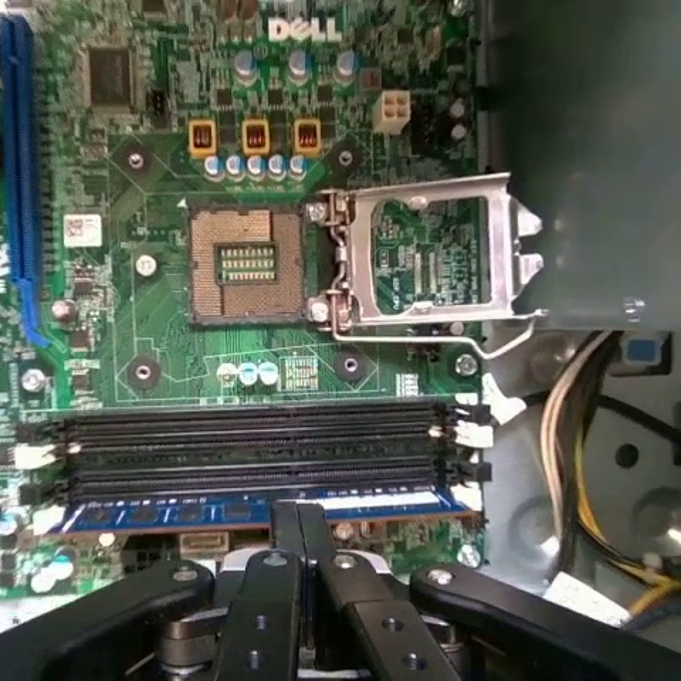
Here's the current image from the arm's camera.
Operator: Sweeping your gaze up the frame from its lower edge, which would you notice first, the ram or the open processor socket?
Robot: the ram
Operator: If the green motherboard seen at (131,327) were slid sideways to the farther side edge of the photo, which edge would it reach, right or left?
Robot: right
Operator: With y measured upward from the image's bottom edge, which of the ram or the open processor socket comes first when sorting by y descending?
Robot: the open processor socket
